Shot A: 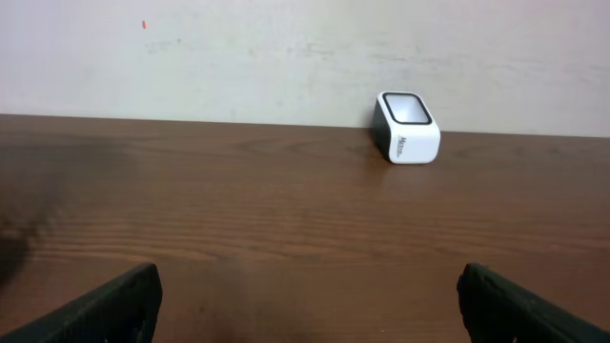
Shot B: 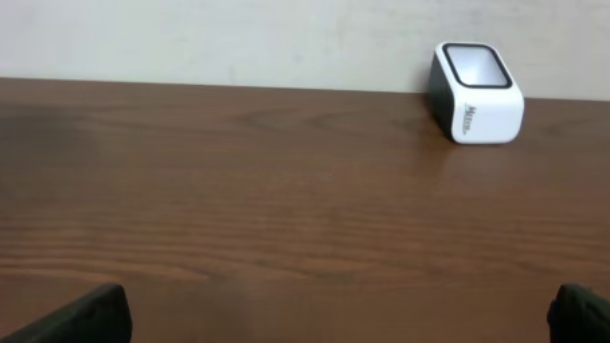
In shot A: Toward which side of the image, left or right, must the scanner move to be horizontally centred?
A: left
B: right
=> A
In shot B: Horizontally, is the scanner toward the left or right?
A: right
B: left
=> A
